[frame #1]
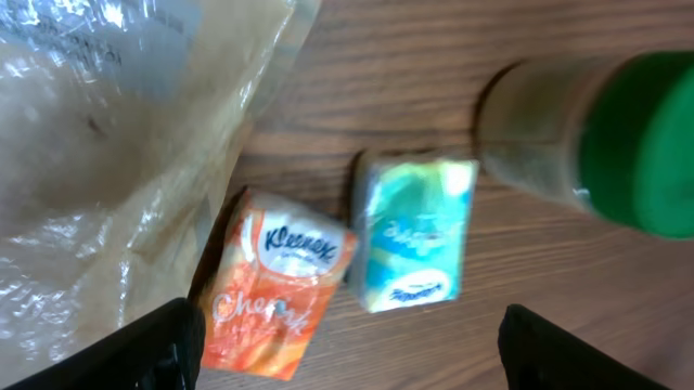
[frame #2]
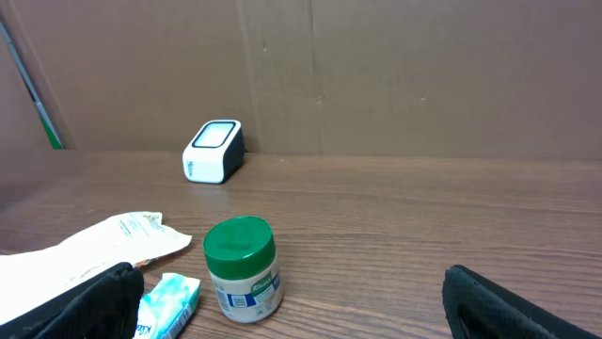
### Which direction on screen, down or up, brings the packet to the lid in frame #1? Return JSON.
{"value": "up"}

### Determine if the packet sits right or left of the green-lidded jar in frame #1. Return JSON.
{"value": "left"}

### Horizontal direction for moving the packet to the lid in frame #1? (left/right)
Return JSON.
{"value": "right"}

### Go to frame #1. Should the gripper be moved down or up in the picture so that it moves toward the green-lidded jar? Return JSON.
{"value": "up"}

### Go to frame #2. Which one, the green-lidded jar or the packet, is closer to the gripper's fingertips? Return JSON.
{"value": "green-lidded jar"}

